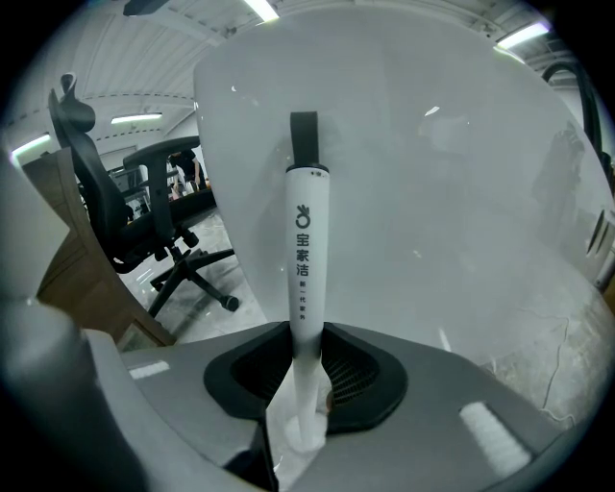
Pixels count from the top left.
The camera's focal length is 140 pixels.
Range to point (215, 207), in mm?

464 mm

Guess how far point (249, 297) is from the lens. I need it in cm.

57.9 cm

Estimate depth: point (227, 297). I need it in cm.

49.8 cm

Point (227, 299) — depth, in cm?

49.2 cm

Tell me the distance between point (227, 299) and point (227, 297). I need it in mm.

8 mm

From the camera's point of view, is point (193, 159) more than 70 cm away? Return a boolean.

true

